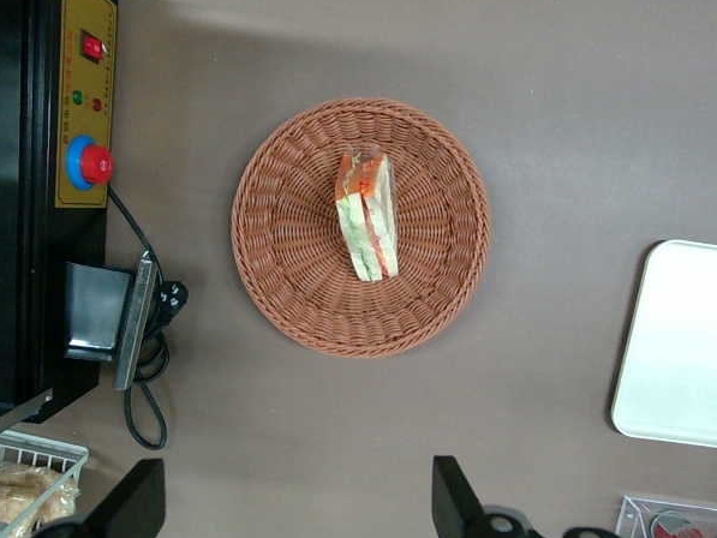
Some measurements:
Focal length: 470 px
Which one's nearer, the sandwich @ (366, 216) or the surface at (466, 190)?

the sandwich @ (366, 216)

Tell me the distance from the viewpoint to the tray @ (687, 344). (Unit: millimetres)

588 millimeters

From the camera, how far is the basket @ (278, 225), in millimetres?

561 millimeters

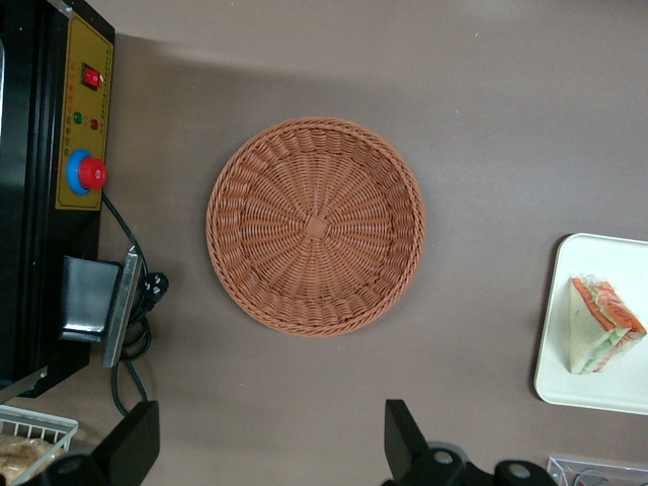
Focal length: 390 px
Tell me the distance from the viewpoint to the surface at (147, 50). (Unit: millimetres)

547 millimeters

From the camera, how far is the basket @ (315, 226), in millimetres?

558 millimeters

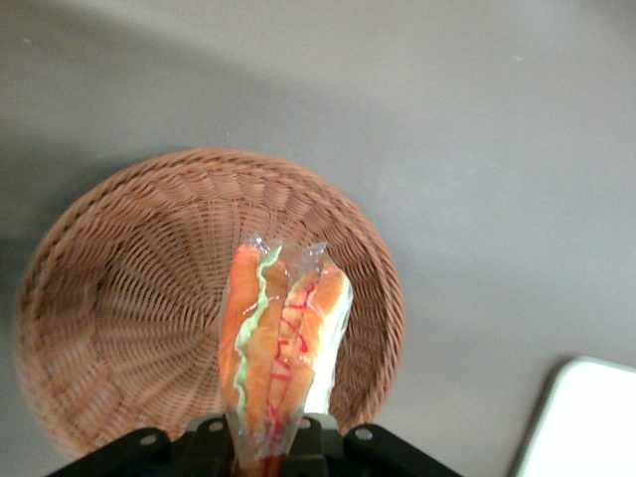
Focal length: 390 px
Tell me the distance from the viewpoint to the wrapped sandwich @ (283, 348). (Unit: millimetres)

136 millimeters

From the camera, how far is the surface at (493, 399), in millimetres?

416 millimeters

